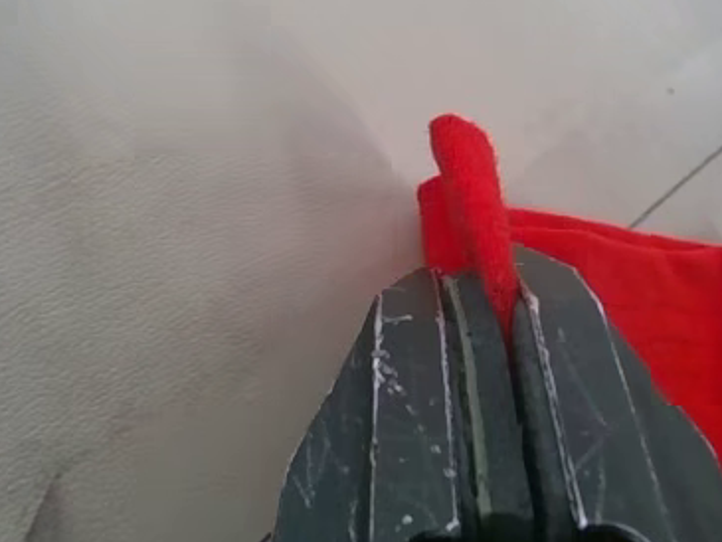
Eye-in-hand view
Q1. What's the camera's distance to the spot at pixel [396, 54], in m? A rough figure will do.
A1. 0.12 m

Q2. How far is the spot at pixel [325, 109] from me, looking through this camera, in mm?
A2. 110 mm

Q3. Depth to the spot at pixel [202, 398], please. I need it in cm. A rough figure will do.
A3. 9 cm

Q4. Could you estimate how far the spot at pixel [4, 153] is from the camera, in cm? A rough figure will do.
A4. 9 cm

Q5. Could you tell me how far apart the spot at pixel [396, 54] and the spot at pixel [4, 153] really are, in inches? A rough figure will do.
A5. 2 in

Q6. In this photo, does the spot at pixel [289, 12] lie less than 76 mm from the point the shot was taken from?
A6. no

